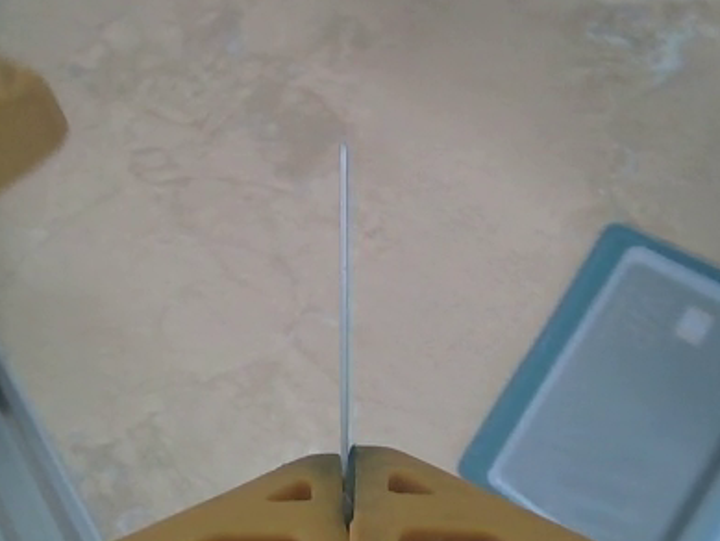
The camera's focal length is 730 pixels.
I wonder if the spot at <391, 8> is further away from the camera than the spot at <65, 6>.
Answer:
Nope
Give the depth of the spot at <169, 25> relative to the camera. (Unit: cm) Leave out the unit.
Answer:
41.9
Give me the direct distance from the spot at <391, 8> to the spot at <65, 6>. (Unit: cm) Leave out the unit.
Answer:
26.3
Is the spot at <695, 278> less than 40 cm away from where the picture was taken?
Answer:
Yep
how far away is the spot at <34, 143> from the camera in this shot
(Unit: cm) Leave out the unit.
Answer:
10.3
